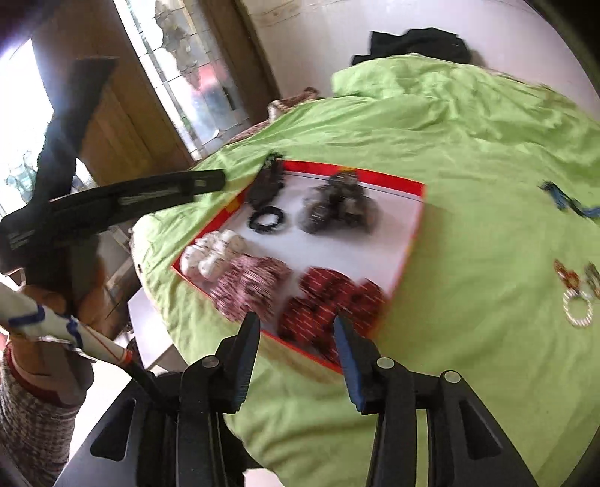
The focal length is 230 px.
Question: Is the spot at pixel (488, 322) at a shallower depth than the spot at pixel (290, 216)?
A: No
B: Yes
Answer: B

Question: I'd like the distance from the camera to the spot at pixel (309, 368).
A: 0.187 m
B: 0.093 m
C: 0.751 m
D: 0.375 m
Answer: A

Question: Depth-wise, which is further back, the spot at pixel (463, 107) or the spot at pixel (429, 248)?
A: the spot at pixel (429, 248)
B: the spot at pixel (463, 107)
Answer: B

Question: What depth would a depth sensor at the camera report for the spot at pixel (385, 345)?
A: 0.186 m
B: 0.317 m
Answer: A

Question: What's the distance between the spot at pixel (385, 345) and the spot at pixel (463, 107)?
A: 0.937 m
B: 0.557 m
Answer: B

